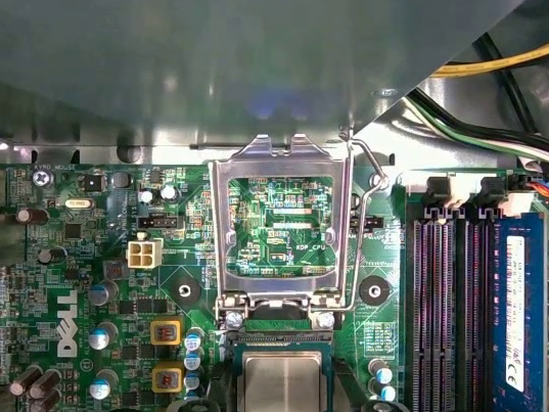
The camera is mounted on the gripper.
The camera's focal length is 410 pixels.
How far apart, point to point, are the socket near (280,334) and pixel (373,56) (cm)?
~11.2 cm

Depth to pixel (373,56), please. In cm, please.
That's 7.5 cm.

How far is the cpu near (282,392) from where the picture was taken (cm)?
It's 14.9 cm away.

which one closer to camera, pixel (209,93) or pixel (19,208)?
Pixel (209,93) sits closer.

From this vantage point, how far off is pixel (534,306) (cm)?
13.5 cm from the camera.

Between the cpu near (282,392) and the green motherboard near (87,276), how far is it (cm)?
Straight line: 8.8 cm.

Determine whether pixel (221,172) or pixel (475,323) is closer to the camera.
It's pixel (221,172).

